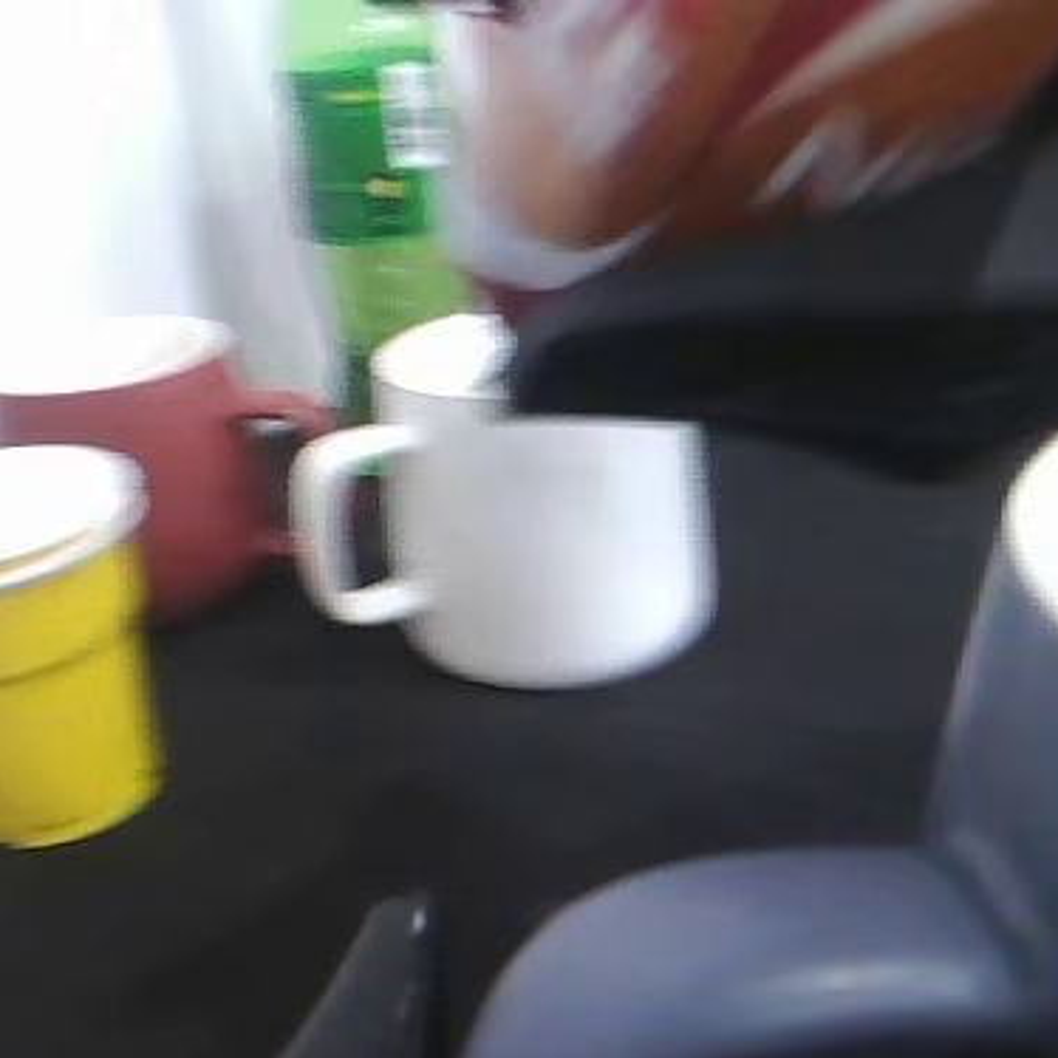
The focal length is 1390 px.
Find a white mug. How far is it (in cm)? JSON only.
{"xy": [536, 541], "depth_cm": 35.6}
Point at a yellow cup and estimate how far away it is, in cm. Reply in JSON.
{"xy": [29, 652], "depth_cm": 32.0}
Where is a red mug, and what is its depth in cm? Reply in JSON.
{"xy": [154, 456], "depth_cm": 42.1}
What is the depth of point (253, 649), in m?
0.418
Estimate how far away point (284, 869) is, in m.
0.322
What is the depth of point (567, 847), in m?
0.316
